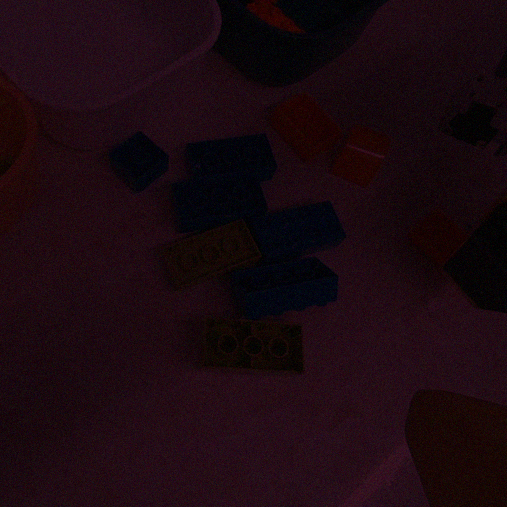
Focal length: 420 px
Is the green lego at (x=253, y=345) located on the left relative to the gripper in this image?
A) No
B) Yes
A) No

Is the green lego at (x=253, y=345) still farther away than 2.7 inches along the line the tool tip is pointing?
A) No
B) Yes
B) Yes

